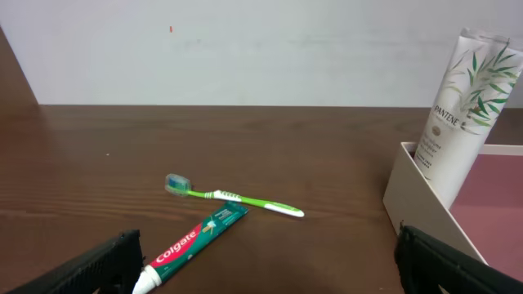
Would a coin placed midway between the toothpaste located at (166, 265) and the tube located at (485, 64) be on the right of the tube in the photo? no
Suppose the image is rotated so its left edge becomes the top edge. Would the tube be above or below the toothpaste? below
